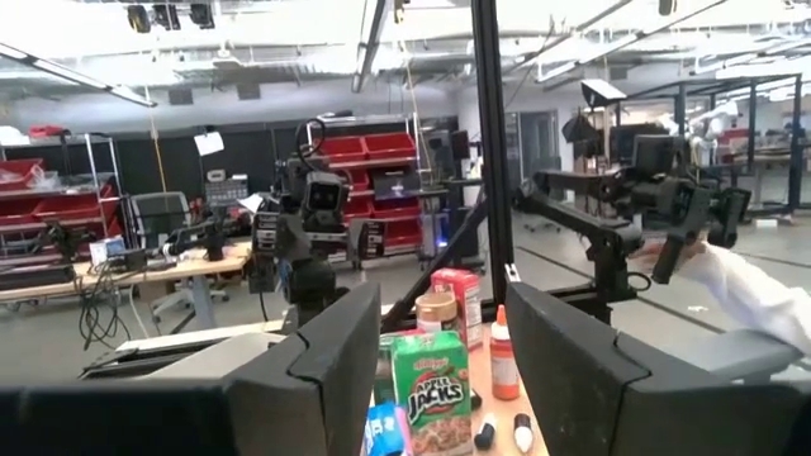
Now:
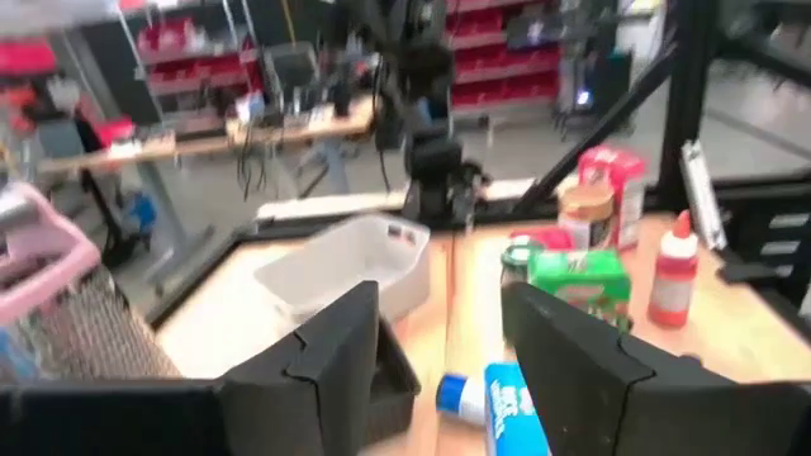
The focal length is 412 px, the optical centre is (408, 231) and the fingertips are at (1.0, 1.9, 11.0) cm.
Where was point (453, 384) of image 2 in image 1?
out of view
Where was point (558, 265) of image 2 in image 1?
[413, 343]
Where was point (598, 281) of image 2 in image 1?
[443, 353]
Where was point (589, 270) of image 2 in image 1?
[436, 344]
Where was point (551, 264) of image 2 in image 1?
[408, 343]
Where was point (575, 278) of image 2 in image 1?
[426, 351]
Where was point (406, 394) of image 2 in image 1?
out of view
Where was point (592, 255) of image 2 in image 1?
[438, 334]
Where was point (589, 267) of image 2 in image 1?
[436, 342]
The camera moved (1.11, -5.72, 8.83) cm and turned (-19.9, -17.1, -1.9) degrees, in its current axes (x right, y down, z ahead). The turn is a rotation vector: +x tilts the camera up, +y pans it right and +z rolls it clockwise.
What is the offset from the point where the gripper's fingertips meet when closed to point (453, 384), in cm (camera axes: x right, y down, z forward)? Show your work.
In image 1: out of view, so can't triangulate
Depth by eye: about 35.0 cm
Right of the camera = (x - centre x) * depth / focal length = (453 - 408) * 35.0 / 412 = 3.8 cm
Down from the camera = (y - centre y) * depth / focal length = (384 - 231) * 35.0 / 412 = 13.0 cm
From the fingertips = (right, down, depth) - fingertips = (3.8, 13.0, 35.0) - (1.0, 1.9, 11.0) = (2.8, 11.1, 24.0) cm
Would the fingertips close on that exact spot? no
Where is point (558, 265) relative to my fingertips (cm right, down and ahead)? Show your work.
In image 1: (413, 343)
Lens distortion: small
Corrected for the turn = (413, 343) rotated by (19.9, 17.1, 1.9) degrees = (538, 200)
Shift in y = 200 - 265 = -65 px
Pixels from centre = 200 - 231 = -31 px
Depth = (focal length * move down - pixels from centre * move ahead) / shift = (412 * (-5.72) - (-31) * 8.83) / (-65) = (-2356.64 - (-273.73)) / (-65) = -2082.91 / (-65) = 32.0 cm
Right of the camera = (x - centre x) * depth / focal length = (558 - 408) * 32.0 / 412 = 11.7 cm
Down from the camera = (y - centre y) * depth / focal length = (265 - 231) * 32.0 / 412 = 2.6 cm
From the fingertips = (right, down, depth) - fingertips = (11.7, 2.6, 32.0) - (1.0, 1.9, 11.0) = (10.7, 0.7, 21.0) cm
Would the fingertips close on that exact spot? no
